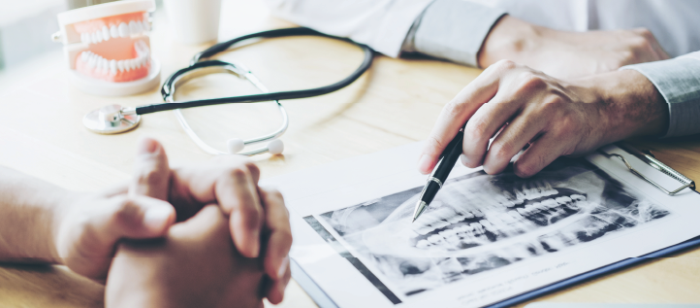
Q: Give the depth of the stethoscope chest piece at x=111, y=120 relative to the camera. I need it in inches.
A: Approx. 25.7 in
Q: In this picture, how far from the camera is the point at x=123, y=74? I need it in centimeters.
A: Approx. 71.8 cm
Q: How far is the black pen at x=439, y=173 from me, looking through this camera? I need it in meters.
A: Approx. 0.577 m
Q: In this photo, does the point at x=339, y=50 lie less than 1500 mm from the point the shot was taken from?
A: Yes
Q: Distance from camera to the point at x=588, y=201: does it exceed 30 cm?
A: Yes
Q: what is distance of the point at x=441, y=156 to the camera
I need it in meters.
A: Approx. 0.600 m
